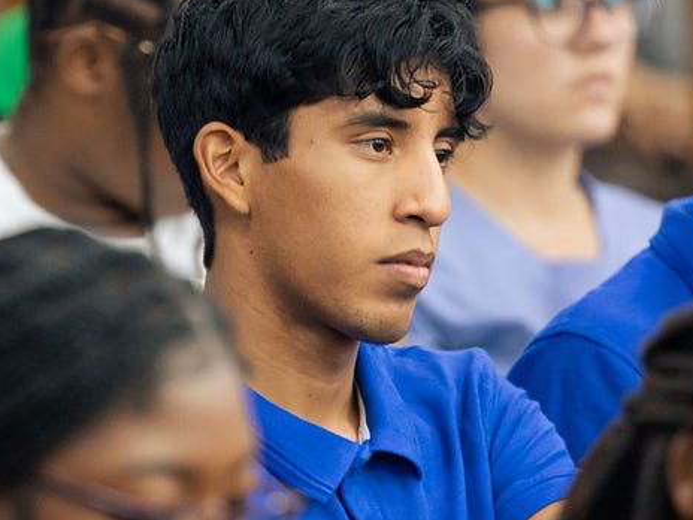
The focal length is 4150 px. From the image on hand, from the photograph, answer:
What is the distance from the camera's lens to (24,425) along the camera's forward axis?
356cm

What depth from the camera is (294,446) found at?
17.0 ft

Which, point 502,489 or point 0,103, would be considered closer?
point 502,489

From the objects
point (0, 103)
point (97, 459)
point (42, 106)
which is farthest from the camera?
point (0, 103)

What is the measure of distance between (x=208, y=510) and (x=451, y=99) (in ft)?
6.24

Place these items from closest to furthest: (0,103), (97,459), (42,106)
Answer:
(97,459) → (42,106) → (0,103)

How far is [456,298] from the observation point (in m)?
7.77

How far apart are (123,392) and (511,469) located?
6.48ft

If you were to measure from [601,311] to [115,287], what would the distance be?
7.90 ft

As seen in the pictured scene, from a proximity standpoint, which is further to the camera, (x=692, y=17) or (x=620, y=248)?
(x=692, y=17)

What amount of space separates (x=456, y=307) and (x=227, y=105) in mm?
2396

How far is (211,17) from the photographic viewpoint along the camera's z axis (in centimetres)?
548

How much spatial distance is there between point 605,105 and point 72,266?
4.95 m

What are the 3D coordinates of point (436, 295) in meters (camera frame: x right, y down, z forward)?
(0.17, 0.07, 7.74)

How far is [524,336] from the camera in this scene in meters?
7.80

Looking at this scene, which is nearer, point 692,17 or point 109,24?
point 109,24

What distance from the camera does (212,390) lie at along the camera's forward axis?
370 centimetres

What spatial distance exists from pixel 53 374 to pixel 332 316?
1710 mm

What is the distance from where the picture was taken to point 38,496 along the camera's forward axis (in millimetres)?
3582

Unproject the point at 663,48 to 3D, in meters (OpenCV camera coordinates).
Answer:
(0.91, -0.60, 11.84)

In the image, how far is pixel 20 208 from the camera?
748 centimetres

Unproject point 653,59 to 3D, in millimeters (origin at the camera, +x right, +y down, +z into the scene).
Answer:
(876, -573, 11844)

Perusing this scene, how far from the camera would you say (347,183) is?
5269 mm
